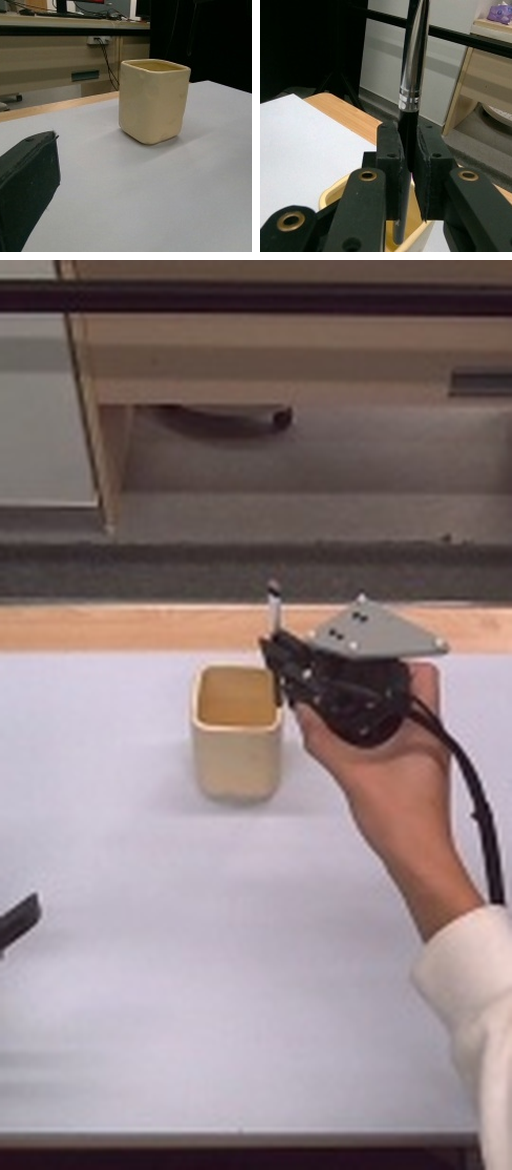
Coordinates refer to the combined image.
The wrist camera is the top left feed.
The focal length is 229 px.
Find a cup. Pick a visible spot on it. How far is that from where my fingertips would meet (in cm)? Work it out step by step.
Where the fingertips would meet: pixel (159, 141), depth ≈ 11.4 cm
Cup: pixel (154, 100), depth ≈ 29.7 cm
Ahead = object depth - fingertip depth = 29.7 - 11.4 = 18.3 cm
Right of the fingertips ≈ 1.0 cm
Down from the fingertips ≈ -4.1 cm
Distance = √(ahead² + right² + down²) = √(18.3² + 1.0² + (-4.1)²) = 18.8 cm
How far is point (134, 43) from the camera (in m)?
1.684
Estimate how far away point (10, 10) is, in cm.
152.6
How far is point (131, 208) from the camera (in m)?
0.224
